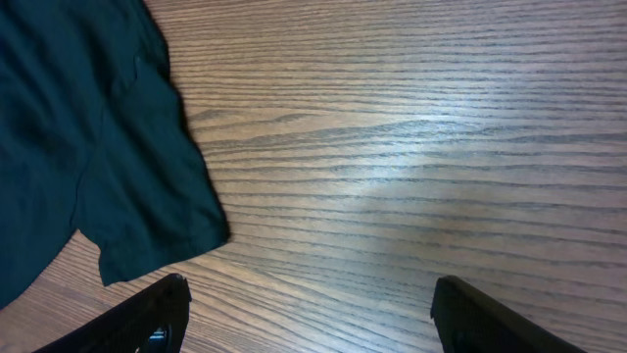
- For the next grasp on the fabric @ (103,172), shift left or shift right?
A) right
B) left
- B
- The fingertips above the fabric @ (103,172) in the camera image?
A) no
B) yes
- A
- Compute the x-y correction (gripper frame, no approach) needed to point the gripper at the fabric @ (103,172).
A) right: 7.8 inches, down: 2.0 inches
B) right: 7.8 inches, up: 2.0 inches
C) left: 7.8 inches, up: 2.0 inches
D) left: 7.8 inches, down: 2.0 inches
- D
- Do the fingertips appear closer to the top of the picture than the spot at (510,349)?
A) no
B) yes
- B
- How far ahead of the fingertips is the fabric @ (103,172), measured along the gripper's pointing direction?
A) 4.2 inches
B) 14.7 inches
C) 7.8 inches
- C
